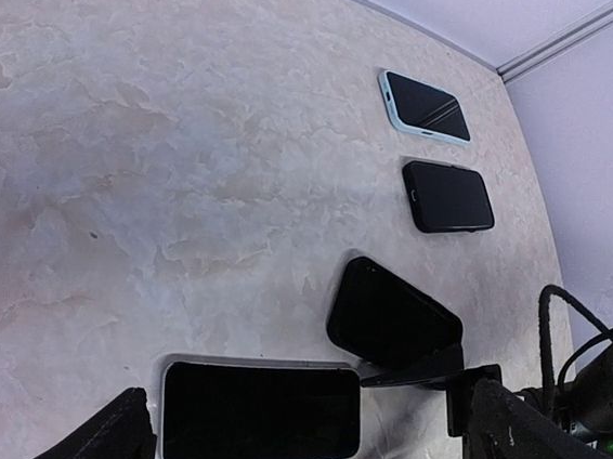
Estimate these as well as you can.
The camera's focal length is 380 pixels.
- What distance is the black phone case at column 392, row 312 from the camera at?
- 31.6 centimeters.
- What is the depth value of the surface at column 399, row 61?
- 44.3 centimeters.
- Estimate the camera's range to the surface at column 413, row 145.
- 40.3 centimeters.
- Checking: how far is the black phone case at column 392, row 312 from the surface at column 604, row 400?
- 18.8 centimeters.
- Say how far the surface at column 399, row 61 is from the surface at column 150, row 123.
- 33.1 centimeters.
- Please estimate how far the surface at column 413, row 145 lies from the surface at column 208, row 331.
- 29.4 centimeters.
